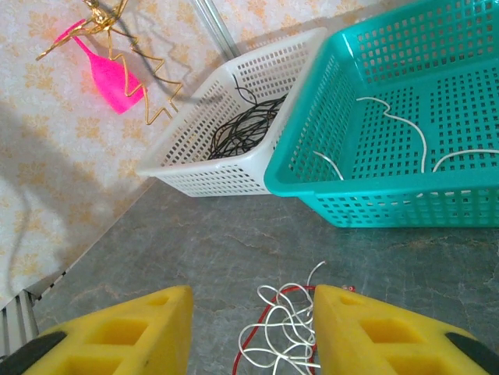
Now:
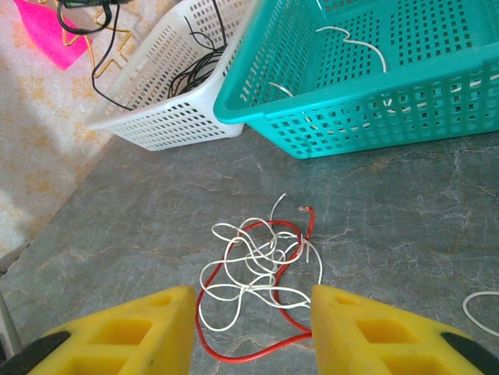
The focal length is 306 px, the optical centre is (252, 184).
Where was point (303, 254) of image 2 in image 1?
hidden
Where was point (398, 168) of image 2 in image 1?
[439, 250]
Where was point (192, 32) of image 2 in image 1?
[237, 87]
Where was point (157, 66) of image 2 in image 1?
[203, 116]
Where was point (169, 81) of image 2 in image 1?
[213, 131]
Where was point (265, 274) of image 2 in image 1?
[301, 343]
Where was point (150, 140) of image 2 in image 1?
[192, 188]
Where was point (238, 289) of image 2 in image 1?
[273, 355]
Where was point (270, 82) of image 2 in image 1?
[314, 151]
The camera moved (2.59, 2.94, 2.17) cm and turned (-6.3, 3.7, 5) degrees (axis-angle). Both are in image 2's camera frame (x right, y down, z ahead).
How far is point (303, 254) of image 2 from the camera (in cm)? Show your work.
Match in image 1: hidden, so can't triangulate
Estimated depth ≈ 27.0 cm
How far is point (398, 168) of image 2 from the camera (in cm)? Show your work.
Match in image 1: (439, 250)
Lens distortion: small
Without the rotation = (439, 250) rotated by (6.3, -3.7, -5) degrees = (414, 199)
Shift in y = 199 - 168 = 31 px
Pixels from centre = 199 - 184 = 15 px
Depth = (focal length · move down - pixels from centre · move ahead) / shift = (306 · 2.94 - 15 · 2.17) / 31 = (899.64 - 32.55) / 31 = 867.09 / 31 = 28.0 cm
